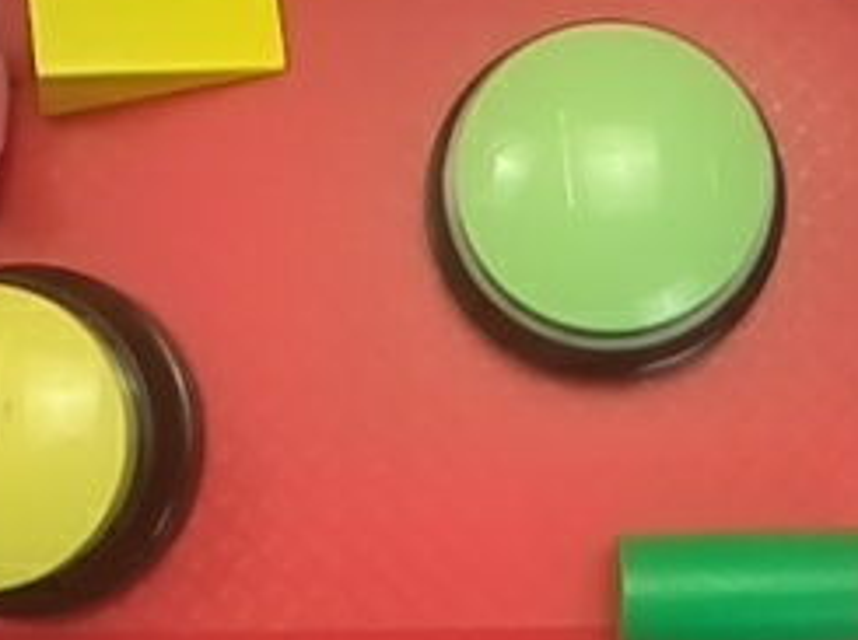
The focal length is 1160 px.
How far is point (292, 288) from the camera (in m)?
0.290
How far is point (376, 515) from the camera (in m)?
0.288
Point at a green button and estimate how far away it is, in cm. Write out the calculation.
Position in the image: (607, 194)
Opposite edges: (607, 22), (607, 375)
Apparent span = 375 - 22 = 353 px
True span ~ 8.2 cm
Distance from the camera = focal length * true span / apparent span = 1160 * 8.2 / 353 = 26.9 cm
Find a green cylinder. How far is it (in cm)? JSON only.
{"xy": [754, 596], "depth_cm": 26.2}
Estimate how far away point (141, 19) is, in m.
0.284
